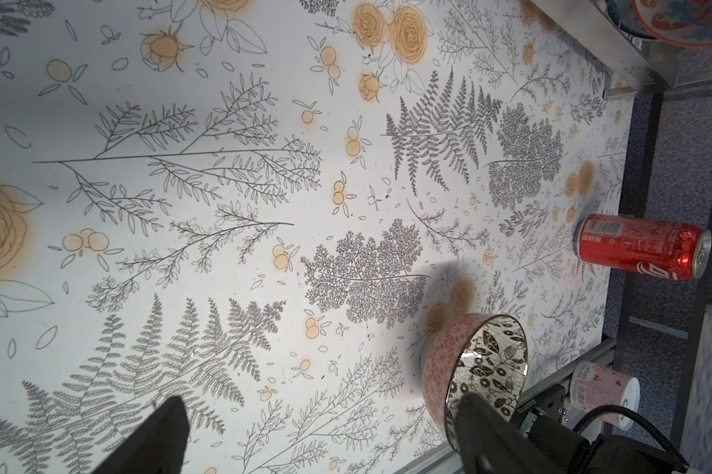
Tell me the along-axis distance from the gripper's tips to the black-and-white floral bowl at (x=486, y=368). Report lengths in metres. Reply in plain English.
Counting only the direction the gripper points, the black-and-white floral bowl at (x=486, y=368) is ahead of the jaw tips by 0.168 m.
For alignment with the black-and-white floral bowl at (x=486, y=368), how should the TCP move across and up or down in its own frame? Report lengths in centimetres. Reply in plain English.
Aligning the claw with the black-and-white floral bowl at (x=486, y=368) in the tool frame takes 17.0 cm to the right and 17.9 cm down.
